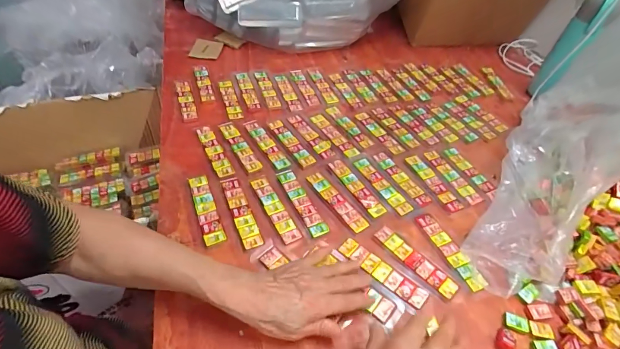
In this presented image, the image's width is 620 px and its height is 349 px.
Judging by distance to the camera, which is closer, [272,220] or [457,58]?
[272,220]

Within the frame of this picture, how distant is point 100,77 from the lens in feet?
3.33

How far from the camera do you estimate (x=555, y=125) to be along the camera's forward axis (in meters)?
0.55

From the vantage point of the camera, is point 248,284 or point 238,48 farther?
point 238,48

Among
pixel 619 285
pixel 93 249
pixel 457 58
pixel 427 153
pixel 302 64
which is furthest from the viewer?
pixel 457 58

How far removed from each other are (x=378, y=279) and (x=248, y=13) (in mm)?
610

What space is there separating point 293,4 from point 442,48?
40.5 centimetres

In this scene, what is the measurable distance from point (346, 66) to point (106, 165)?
60.6cm

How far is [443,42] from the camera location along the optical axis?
85.6cm

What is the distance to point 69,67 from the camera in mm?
1015

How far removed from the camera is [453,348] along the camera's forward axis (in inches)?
12.65

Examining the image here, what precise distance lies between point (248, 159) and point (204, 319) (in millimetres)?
246

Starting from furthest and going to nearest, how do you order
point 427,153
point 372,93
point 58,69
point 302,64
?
point 58,69, point 302,64, point 372,93, point 427,153

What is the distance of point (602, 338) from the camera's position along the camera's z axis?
0.39 m

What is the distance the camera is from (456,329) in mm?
330

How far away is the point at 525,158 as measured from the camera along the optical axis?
1.732 ft

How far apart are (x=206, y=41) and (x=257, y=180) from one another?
453 millimetres

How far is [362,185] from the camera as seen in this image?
0.52 meters

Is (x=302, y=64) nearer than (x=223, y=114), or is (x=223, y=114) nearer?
(x=223, y=114)

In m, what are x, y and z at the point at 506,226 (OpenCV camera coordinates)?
(0.260, 0.069, 0.445)

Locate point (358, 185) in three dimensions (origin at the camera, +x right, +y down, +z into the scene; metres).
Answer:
(0.074, 0.016, 0.518)

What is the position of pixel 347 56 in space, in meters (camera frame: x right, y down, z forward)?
(0.087, -0.273, 0.778)

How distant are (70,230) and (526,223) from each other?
52.2 cm
